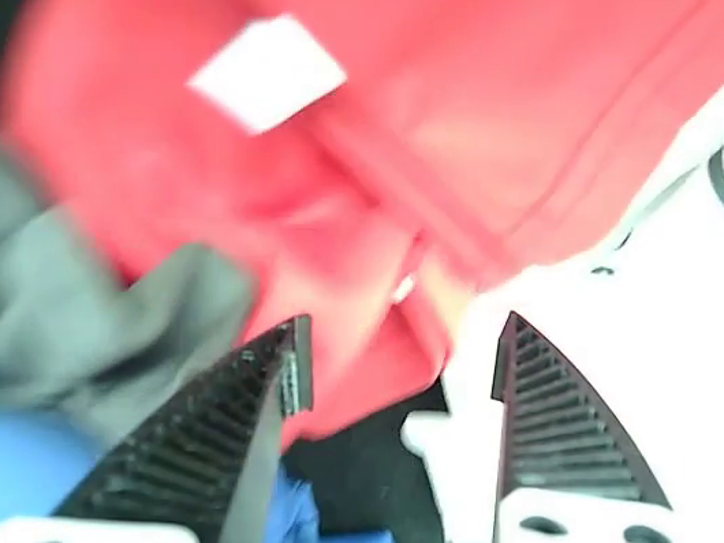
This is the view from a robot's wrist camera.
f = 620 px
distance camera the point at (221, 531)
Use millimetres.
81 millimetres

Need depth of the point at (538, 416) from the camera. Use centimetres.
9.8 centimetres

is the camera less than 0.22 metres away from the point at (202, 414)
yes

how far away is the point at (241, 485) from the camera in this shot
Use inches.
3.5 inches

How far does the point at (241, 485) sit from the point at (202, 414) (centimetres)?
1.5 centimetres

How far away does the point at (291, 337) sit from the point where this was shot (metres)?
0.123 metres

